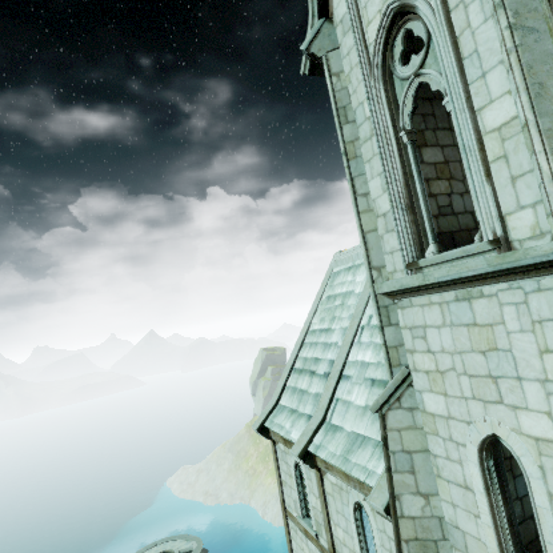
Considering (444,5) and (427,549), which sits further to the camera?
(427,549)

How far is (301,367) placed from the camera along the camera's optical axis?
618 inches

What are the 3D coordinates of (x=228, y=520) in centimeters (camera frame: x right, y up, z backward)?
(-849, -4446, -8305)

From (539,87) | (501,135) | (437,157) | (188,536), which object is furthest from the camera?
(188,536)

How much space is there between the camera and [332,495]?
11.8 meters

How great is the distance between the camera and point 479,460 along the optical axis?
20.5 feet

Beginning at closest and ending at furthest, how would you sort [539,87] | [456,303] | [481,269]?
[539,87] < [481,269] < [456,303]

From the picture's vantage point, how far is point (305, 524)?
45.6 ft

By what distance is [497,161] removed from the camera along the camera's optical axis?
16.7 ft

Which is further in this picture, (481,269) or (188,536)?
(188,536)

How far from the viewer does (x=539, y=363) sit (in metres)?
5.06

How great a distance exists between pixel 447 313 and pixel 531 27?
12.8ft

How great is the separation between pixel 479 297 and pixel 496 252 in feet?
2.39

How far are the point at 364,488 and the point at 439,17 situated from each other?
9164 mm

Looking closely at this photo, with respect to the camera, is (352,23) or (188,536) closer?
(352,23)

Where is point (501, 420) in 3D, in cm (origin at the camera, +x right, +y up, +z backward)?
(305, -192, -575)

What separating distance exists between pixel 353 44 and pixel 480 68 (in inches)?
126

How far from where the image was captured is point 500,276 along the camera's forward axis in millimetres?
5294

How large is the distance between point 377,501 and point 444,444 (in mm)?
2175

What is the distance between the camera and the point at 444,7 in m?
5.37

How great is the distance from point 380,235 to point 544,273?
10.7 ft

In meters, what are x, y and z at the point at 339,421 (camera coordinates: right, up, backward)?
(1.71, -3.83, -11.66)

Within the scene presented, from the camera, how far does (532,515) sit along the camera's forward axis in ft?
24.9
